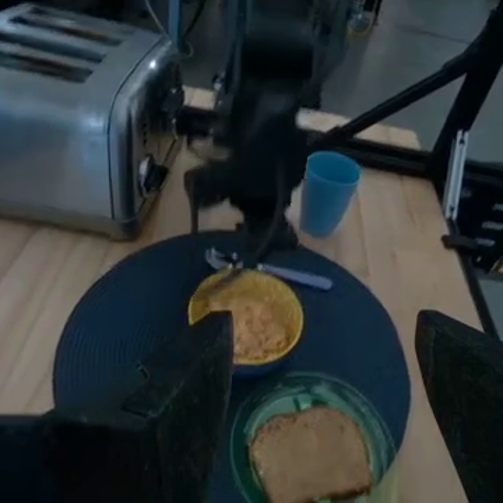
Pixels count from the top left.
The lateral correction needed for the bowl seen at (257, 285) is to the left.
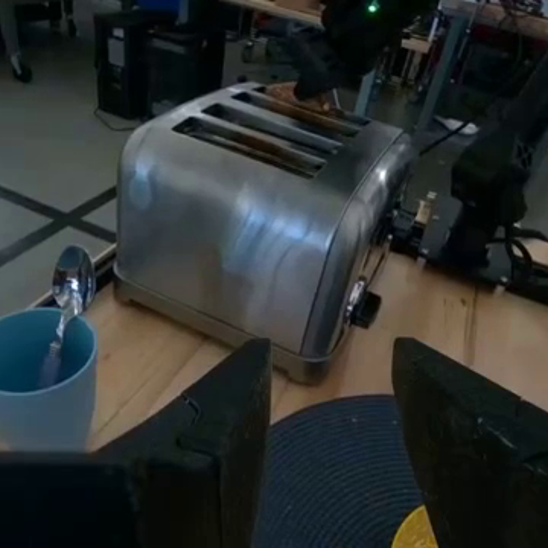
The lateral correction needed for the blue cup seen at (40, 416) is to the left.
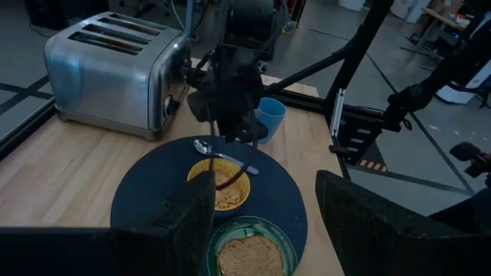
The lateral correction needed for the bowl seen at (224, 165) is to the left.
